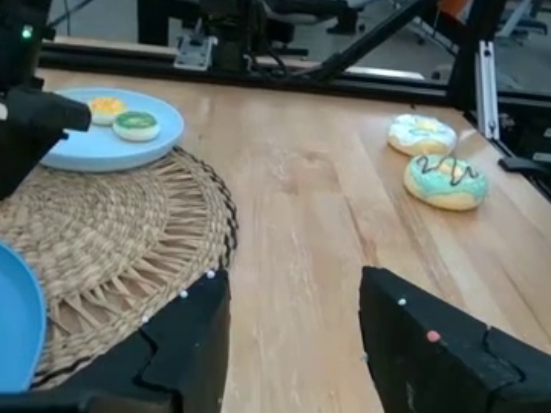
What's the camera depth reading for the spot at (511, 34)? Round it. Use a full sentence. The camera sees the spot at (511, 34) at a depth of 371 centimetres.
Which sits in front relative to the camera, the spot at (481, 141) or the spot at (489, 331)? Use a full sentence. In the comparison between the spot at (481, 141) and the spot at (489, 331), the closer to the camera is the spot at (489, 331).
So how far away from us is the spot at (210, 35) in this picture? Round it. Use a full sentence. From the lens, the spot at (210, 35) is about 76 centimetres away.
What distance separates the spot at (117, 224) from the spot at (210, 35)? Round it. Use a full sentence. In the real scene, the spot at (117, 224) and the spot at (210, 35) are separated by 46 centimetres, point to point.
How long would a straight line from the spot at (297, 58) to the spot at (489, 331) be? Round it. Use a full sentence. The distance separating the spot at (297, 58) and the spot at (489, 331) is roughly 78 centimetres.
depth check: the spot at (117, 224) vs the spot at (297, 58), which is farther
Use a full sentence. Of the spot at (117, 224) and the spot at (297, 58), the more remote from the camera is the spot at (297, 58).
Range to the spot at (334, 343)? Round it. Use a full sentence. The distance between the lens and the spot at (334, 343) is 33 centimetres.
What's the straight distance from the spot at (334, 343) over to the spot at (481, 141)? Round it. Use a full sentence. The real-world distance between the spot at (334, 343) and the spot at (481, 141) is approximately 45 centimetres.
